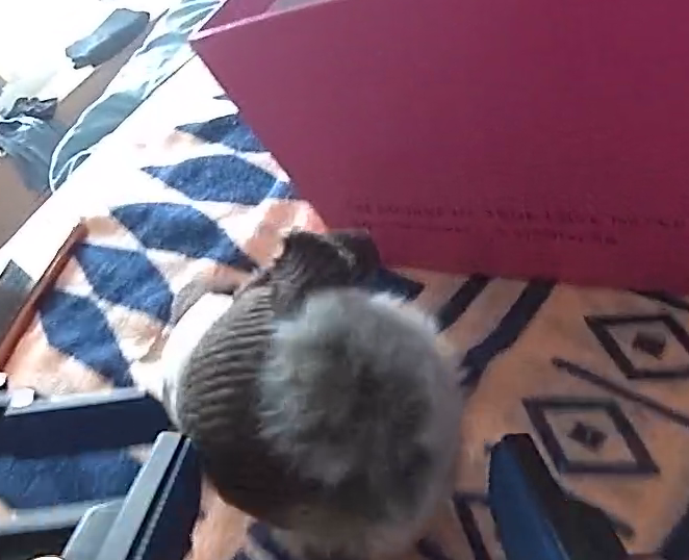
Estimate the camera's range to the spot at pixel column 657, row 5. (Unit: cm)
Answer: Estimated at 8.9 centimetres.
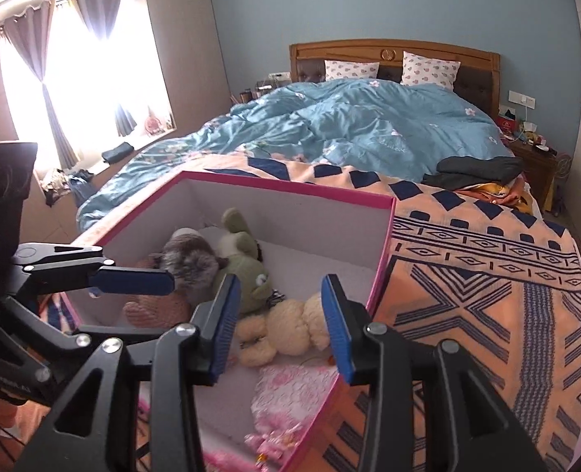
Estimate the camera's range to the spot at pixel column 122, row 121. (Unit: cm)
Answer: Estimated at 182.3 centimetres.
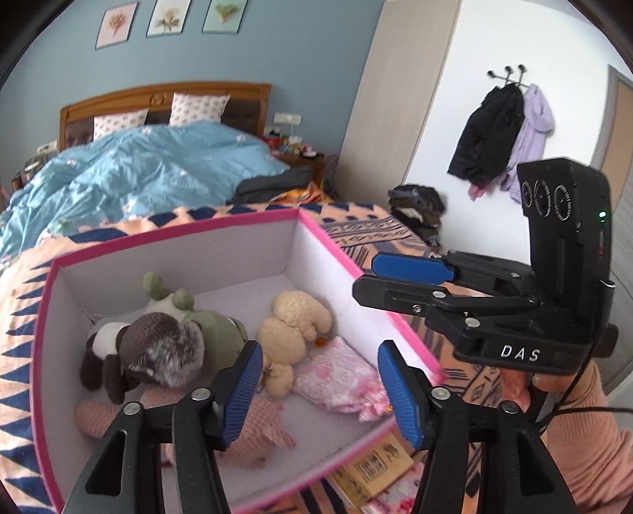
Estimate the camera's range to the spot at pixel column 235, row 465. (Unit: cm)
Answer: Estimated at 14.3 centimetres.
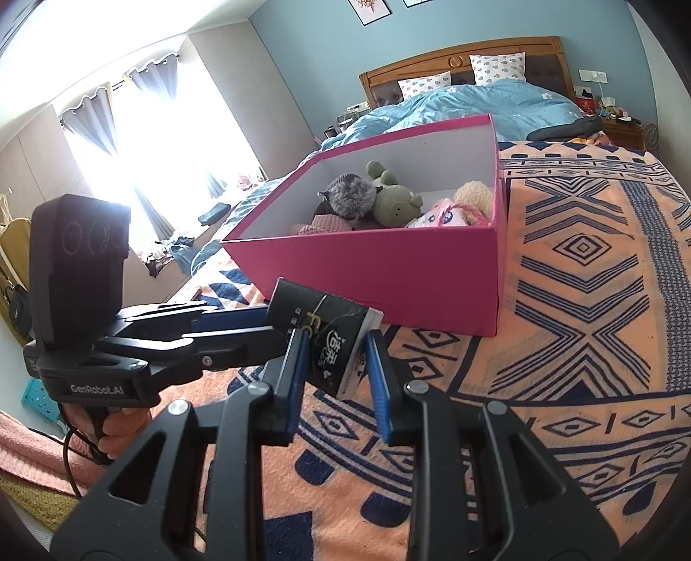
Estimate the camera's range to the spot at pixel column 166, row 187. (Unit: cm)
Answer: Estimated at 195.8 centimetres.
